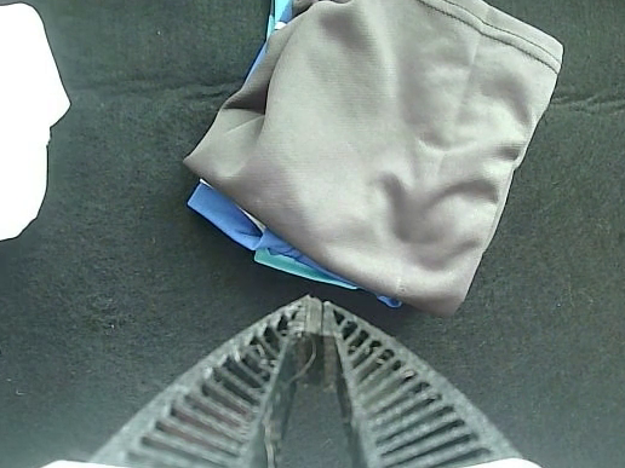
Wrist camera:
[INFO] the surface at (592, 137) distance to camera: 16.1 in.
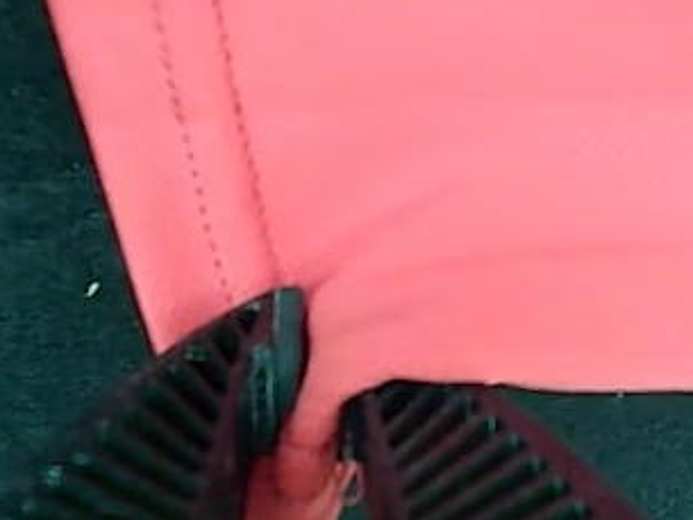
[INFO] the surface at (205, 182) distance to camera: 6.5 in.
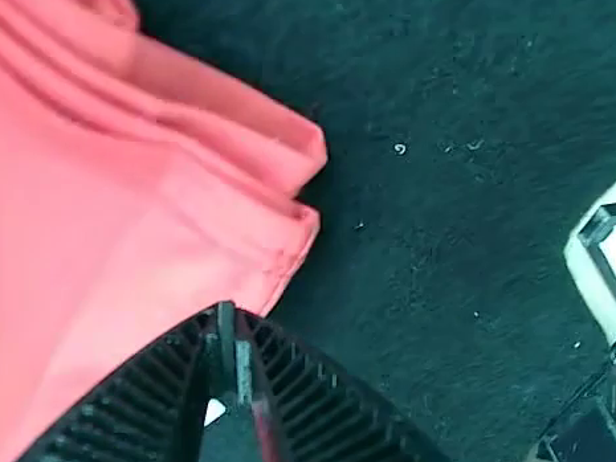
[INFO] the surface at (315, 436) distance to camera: 3.7 in.
